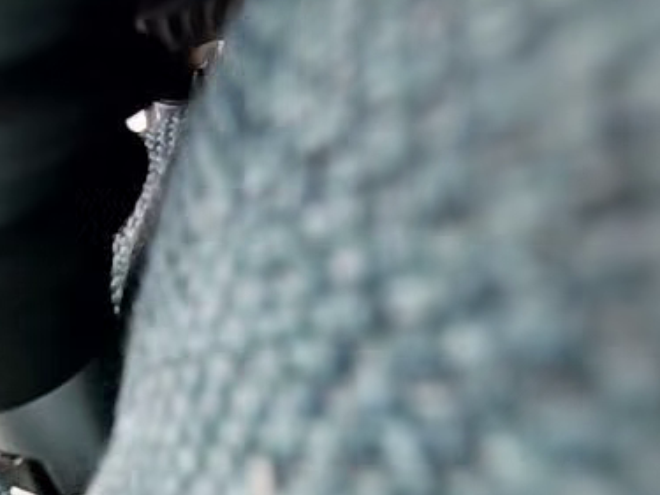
- Work out how far point [69, 434] is from the camera's viewpoint.
a. 1 inch
b. 2 inches
c. 4 inches
d. 3 inches
- d. 3 inches
- Which has the larger depth value, point [57, 432] or point [361, 205]?
a. point [361, 205]
b. point [57, 432]
- b. point [57, 432]
- So how far away from us is point [43, 282] in this picture? [inches] Roughly is fine.
- 2 inches
- How much distance separates the camera from point [588, 55]?
a. 3 inches
b. 2 inches
- b. 2 inches
